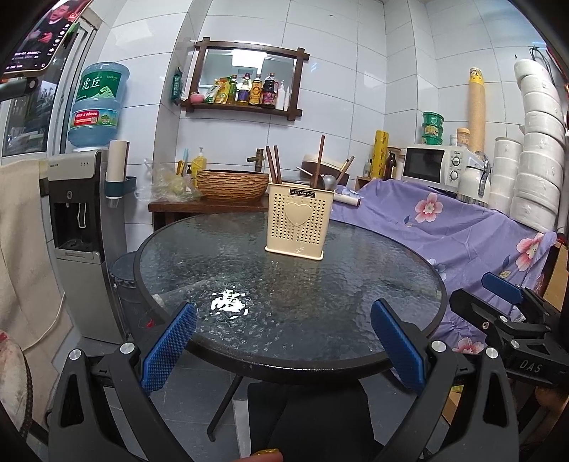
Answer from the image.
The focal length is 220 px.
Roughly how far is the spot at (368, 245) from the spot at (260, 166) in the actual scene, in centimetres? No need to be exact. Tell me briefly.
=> Estimated: 90cm.
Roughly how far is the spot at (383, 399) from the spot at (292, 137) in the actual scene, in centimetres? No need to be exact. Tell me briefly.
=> Estimated: 160cm.
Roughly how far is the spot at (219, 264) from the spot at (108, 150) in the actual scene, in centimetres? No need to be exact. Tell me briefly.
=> Estimated: 73cm.
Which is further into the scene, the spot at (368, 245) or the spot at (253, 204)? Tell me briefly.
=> The more distant is the spot at (253, 204).
